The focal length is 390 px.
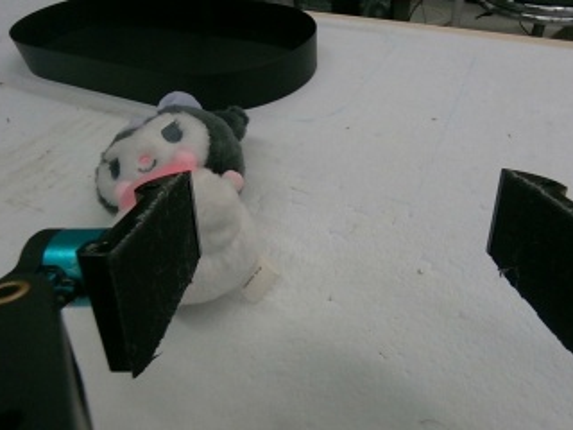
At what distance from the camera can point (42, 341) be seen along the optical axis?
5.7 centimetres

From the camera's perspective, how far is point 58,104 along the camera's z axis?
317mm

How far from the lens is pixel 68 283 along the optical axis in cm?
8.1

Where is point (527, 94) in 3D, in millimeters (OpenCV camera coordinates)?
(174, -88, 269)

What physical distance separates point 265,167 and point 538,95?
0.204 meters

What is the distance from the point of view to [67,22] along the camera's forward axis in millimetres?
423

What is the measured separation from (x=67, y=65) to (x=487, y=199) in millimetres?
328

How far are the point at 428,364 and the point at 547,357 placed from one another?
0.142 feet

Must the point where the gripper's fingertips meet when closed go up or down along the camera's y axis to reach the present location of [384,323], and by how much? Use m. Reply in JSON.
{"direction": "down", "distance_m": 0.037}

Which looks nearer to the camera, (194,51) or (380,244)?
(380,244)

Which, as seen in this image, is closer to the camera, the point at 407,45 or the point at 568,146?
the point at 568,146

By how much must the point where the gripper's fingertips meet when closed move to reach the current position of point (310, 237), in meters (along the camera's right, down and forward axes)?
(-0.005, 0.004, 0.077)

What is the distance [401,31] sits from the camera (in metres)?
0.375

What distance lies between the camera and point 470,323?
0.147m

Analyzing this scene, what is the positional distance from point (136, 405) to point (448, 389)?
109mm

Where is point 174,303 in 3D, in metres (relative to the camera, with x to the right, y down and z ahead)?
(-0.026, 0.021, 0.092)

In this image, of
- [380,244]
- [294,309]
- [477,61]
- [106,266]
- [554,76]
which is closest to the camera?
[106,266]

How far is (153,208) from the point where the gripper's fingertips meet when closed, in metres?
0.053

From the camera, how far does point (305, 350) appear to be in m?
0.147

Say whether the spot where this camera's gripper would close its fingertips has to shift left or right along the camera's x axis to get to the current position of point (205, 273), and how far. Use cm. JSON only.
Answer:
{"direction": "left", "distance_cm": 4.5}

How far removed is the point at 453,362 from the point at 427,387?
14 millimetres

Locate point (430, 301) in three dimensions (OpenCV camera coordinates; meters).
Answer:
(0.059, 0.036, 0.156)

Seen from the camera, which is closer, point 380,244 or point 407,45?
point 380,244

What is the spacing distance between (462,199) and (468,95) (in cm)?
11.8

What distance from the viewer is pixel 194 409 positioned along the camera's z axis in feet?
0.446

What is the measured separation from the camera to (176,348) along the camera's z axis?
0.503ft

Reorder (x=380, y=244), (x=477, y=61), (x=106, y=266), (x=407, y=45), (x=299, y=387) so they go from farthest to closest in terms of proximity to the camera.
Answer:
(x=407, y=45), (x=477, y=61), (x=380, y=244), (x=299, y=387), (x=106, y=266)
